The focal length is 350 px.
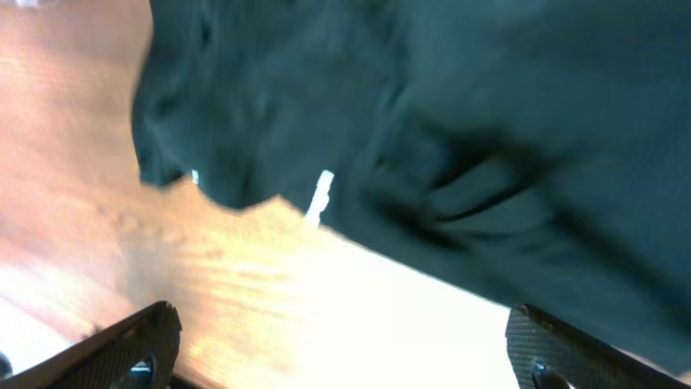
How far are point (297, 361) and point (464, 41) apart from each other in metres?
0.309

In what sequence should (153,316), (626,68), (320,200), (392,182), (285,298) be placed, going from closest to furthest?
(153,316)
(626,68)
(392,182)
(320,200)
(285,298)

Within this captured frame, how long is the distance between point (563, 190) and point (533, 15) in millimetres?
88

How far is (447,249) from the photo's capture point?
227 mm

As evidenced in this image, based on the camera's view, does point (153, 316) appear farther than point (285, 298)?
No

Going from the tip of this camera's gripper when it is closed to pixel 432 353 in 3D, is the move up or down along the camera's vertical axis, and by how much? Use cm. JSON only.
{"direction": "down", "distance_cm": 9.1}

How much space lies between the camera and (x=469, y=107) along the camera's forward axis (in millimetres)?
184

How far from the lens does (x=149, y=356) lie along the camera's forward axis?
0.266ft

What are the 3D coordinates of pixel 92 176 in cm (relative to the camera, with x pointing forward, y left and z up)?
(38.8, 27.9, 1.8)

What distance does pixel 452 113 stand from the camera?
18.8 cm

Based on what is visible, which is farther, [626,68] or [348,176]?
[348,176]

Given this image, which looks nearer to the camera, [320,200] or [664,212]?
[664,212]

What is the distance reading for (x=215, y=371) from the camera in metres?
0.402

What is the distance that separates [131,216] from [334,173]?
0.888ft

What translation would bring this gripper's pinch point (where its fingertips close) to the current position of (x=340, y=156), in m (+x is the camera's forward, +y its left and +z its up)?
(0.129, 0.001, 0.058)

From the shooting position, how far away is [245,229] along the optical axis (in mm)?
315

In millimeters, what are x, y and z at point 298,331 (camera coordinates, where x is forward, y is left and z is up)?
(326, 41, -129)

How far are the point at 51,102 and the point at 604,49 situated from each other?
49.1cm

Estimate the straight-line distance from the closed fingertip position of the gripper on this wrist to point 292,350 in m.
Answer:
0.274

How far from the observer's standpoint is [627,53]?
158mm

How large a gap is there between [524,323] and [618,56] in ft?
0.478

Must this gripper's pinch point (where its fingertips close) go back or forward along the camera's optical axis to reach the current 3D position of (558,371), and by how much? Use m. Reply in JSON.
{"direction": "back", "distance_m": 0.020}

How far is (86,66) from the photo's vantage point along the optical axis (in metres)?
0.337

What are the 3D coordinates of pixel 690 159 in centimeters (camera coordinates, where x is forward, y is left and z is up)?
(16.1, -16.1, 1.6)

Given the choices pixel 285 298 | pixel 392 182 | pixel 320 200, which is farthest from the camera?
pixel 285 298

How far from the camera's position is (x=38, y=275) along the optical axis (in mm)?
519
